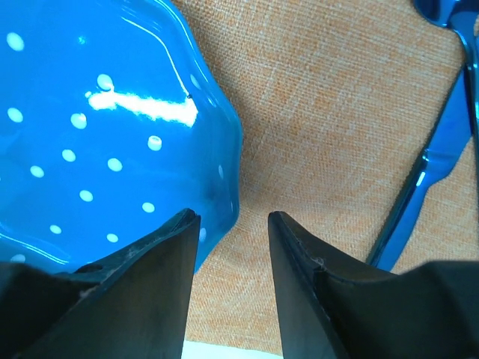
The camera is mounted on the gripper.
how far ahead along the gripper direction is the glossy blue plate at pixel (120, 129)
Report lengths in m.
approximately 0.034 meters

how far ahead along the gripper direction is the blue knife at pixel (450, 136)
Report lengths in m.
approximately 0.027 meters

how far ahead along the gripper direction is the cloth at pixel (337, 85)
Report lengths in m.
approximately 0.037 meters

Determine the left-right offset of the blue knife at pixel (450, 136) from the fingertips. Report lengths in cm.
right: 10.8 centimeters

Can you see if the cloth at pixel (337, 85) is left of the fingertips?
nope

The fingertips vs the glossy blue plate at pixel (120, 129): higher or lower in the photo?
lower

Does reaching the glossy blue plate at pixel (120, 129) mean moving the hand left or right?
left

